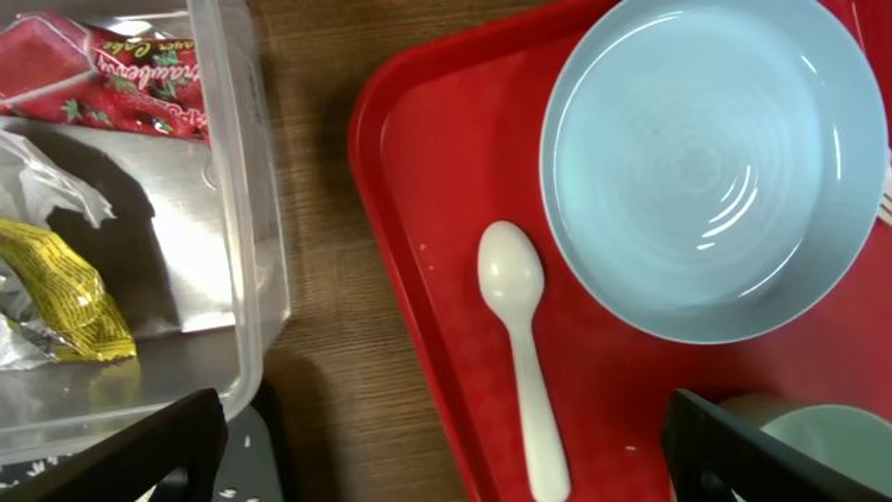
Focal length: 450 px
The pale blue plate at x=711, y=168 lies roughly 22.4 cm from the fingertips.
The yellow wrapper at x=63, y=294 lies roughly 19.4 cm from the fingertips.
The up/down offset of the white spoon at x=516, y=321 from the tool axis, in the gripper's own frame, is 6.6 cm down.
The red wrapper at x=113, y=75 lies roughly 20.7 cm from the fingertips.
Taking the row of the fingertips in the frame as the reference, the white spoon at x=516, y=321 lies above it.
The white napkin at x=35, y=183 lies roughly 21.0 cm from the fingertips.
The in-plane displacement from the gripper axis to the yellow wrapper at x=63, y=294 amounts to 16.6 cm left and 3.0 cm down.
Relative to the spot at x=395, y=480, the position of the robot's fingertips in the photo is higher.
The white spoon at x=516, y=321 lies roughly 14.9 cm from the fingertips.
